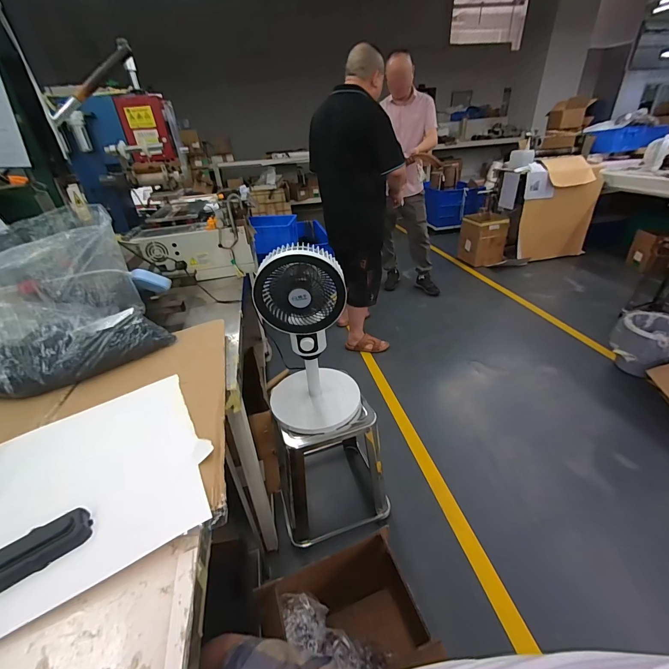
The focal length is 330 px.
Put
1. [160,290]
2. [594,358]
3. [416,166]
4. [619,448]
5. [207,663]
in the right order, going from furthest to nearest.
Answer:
[416,166] > [594,358] > [619,448] > [160,290] > [207,663]

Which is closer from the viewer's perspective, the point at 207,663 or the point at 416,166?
the point at 207,663

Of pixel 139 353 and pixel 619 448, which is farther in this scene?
pixel 619 448

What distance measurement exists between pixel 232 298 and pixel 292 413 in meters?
0.556

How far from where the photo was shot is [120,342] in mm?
766

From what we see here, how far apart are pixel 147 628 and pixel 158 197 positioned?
1725mm

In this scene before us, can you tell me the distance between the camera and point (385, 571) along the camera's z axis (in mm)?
1024

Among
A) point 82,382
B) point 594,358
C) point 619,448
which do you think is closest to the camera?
point 82,382

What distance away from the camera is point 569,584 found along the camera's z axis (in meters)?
1.138

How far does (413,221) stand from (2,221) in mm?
2336

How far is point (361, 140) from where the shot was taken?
4.928 feet

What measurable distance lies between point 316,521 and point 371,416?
0.598m

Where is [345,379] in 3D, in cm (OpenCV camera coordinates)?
(3.7, 14.6, 108.3)

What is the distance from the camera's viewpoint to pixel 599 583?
3.550ft

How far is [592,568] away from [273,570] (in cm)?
105.9

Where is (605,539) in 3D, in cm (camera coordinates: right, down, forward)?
(92.8, 70.3, 113.3)

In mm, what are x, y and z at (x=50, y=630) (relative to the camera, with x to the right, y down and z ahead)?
(-319, 333, 372)

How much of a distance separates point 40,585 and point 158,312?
28.59 inches

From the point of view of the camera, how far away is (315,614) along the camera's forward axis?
0.806 meters

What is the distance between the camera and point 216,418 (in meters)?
0.603

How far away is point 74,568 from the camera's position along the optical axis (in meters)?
0.422

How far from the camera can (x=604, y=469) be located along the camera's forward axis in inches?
51.62

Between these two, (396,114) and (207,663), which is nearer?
(207,663)
